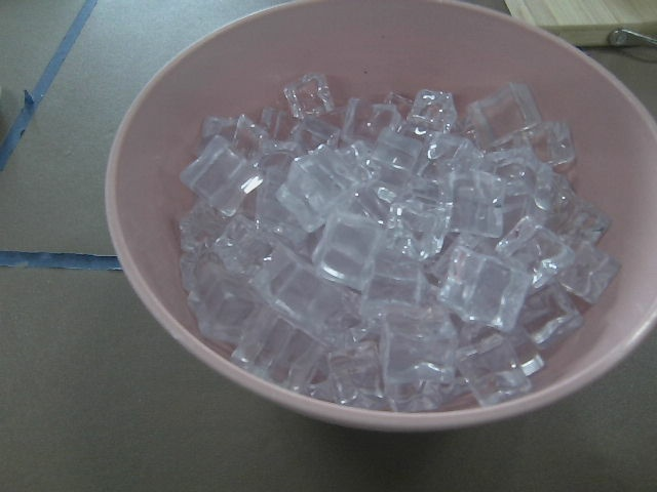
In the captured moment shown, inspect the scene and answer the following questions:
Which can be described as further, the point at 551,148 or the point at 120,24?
the point at 120,24

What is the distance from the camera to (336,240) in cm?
18.5

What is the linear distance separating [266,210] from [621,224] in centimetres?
14.2

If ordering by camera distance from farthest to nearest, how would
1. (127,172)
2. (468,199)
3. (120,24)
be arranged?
(120,24) → (468,199) → (127,172)

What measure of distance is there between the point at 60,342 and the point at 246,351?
0.122 m

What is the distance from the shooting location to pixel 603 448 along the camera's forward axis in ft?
0.687

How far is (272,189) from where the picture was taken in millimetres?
201

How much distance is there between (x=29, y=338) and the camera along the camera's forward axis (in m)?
0.237

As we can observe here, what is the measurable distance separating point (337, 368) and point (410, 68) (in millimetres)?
159

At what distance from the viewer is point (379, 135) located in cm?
22.9

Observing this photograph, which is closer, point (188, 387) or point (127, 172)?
point (127, 172)

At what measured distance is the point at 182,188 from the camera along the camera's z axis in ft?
0.681

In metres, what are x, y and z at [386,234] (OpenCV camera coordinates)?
(0.023, -0.006, 0.189)

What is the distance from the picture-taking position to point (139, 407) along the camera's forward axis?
218mm

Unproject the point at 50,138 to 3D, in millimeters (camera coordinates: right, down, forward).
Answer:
(-184, -73, 314)

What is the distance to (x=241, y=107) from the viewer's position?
0.235m

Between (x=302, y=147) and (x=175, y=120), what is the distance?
59 mm

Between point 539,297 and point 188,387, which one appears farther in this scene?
point 188,387

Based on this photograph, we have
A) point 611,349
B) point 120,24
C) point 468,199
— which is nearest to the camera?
point 611,349

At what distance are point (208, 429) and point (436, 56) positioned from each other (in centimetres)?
20.9

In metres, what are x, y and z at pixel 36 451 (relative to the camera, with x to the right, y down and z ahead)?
(-0.128, 0.089, 0.208)

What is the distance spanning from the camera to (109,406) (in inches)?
8.61

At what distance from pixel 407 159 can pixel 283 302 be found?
86 mm
